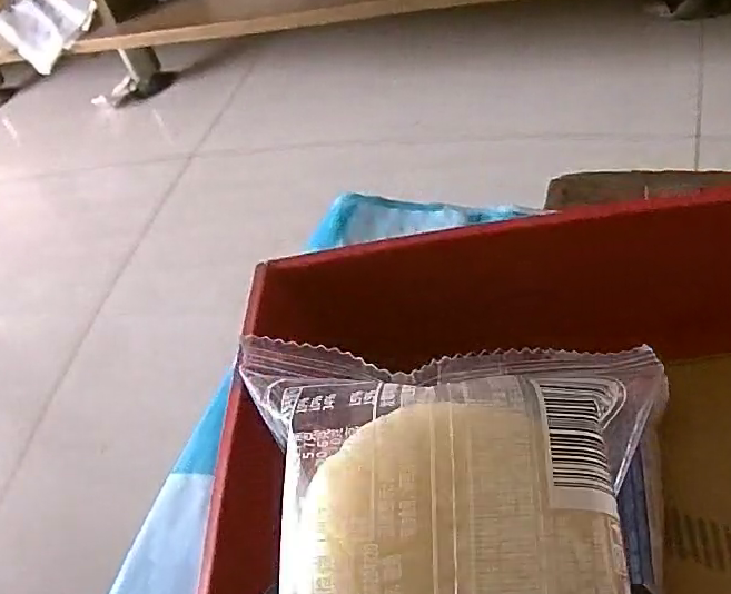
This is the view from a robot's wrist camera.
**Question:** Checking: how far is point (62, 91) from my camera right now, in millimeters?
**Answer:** Roughly 1289 mm from the viewpoint.

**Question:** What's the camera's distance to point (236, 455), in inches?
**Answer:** Around 8.9 in.

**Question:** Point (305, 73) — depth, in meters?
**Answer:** Roughly 1.048 m from the viewpoint.

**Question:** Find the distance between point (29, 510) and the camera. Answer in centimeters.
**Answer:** It's about 71.7 cm away.

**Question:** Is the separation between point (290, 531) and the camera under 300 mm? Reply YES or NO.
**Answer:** YES.

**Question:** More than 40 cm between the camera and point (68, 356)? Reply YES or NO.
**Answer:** YES.

